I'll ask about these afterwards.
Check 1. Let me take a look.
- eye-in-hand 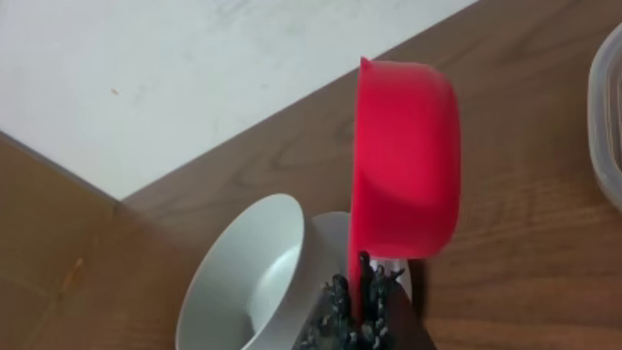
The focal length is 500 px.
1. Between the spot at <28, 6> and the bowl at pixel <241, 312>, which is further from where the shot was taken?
The spot at <28, 6>.
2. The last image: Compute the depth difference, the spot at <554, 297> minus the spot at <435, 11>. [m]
-0.24m.
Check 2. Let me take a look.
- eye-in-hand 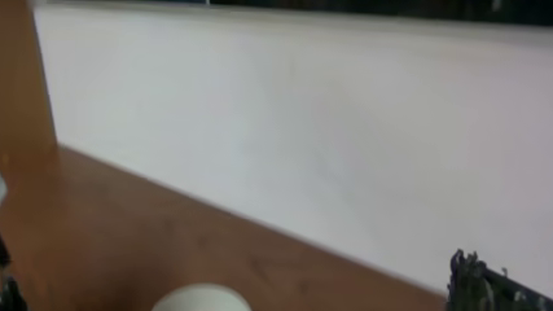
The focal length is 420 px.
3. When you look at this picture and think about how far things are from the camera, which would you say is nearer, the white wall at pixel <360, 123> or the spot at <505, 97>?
The spot at <505, 97>.
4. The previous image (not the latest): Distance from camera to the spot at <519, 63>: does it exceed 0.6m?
No.
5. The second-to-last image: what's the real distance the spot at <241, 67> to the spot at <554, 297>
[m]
0.48m.
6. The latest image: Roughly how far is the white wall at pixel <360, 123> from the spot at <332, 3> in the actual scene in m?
0.19m.
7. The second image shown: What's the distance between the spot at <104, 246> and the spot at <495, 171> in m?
0.61m.
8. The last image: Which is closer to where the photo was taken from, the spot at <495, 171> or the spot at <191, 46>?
The spot at <495, 171>.
